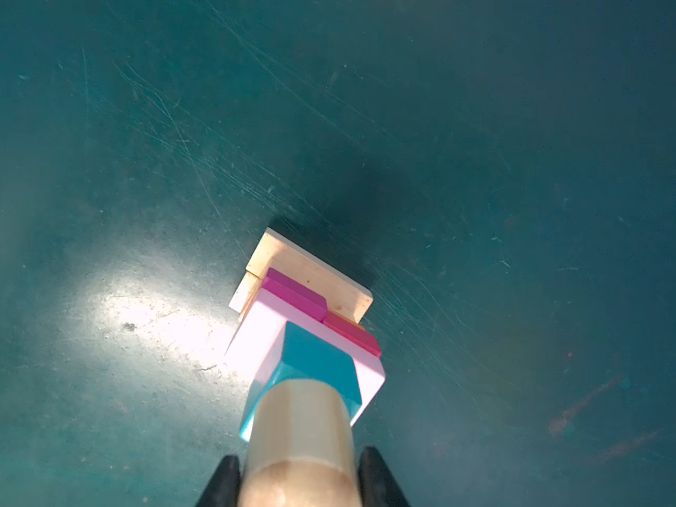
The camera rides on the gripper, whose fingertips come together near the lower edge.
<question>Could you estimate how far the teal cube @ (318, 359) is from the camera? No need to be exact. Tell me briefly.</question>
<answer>Roughly 0.12 m from the viewpoint.</answer>
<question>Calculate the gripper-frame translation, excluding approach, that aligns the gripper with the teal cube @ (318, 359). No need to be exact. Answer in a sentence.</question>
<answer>0.01 m to the right and 0.01 m up should do it.</answer>
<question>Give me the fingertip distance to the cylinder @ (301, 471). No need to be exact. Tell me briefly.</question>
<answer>Approximately 0.02 m.</answer>
